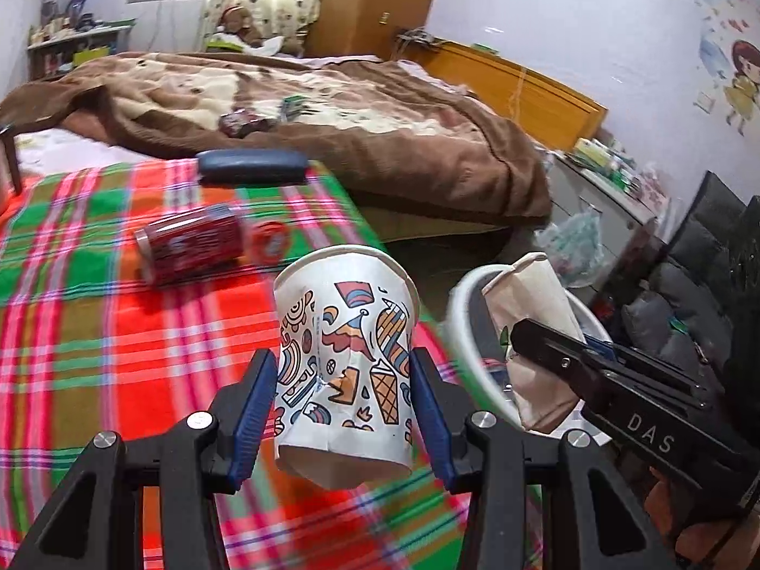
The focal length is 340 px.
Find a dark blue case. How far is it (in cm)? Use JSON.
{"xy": [253, 162], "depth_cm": 38.2}
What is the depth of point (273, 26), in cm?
204.6
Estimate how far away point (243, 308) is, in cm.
24.4
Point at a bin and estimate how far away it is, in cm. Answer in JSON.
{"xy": [462, 317], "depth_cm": 28.4}
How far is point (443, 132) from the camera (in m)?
1.00
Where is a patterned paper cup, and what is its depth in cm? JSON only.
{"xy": [347, 355], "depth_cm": 9.6}
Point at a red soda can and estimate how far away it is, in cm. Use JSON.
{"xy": [192, 242], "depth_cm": 23.1}
